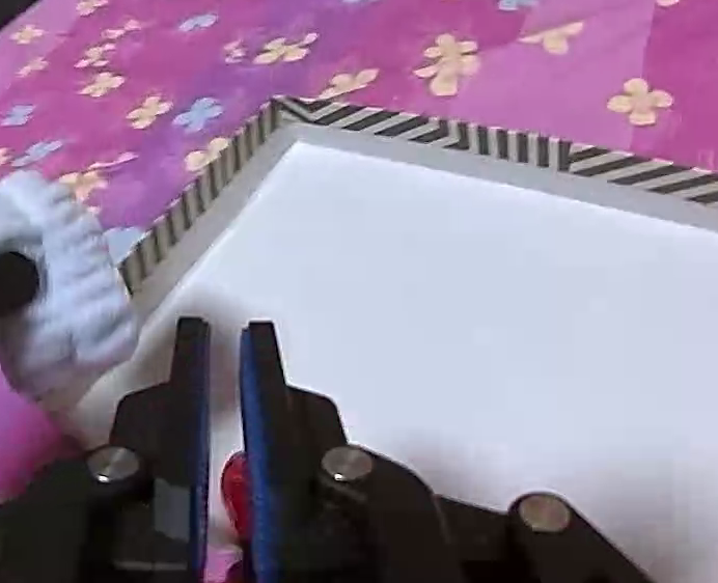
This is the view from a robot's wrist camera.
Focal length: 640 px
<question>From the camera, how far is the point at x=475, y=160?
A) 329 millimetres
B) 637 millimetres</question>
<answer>A</answer>
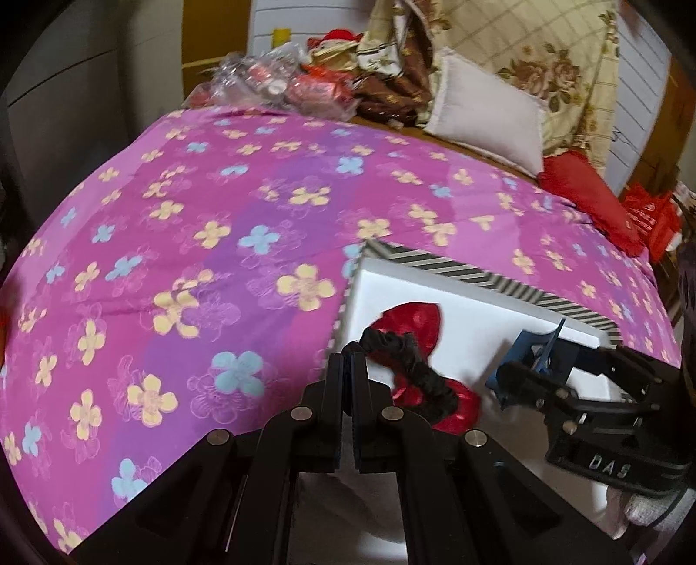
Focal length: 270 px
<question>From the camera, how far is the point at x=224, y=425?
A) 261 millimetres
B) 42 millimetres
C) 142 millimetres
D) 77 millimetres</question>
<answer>C</answer>
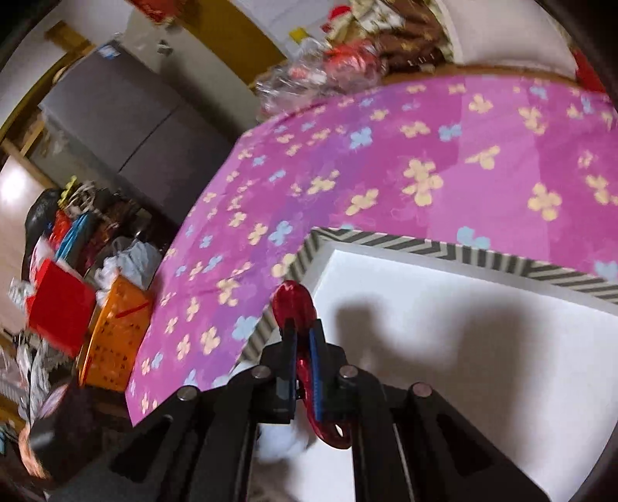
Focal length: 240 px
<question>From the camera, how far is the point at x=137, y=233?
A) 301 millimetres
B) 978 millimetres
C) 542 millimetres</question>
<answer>B</answer>
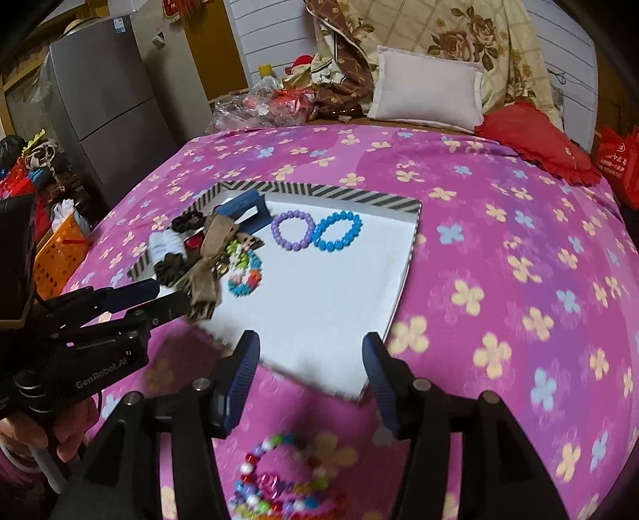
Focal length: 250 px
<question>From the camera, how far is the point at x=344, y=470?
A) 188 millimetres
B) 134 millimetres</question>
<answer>B</answer>
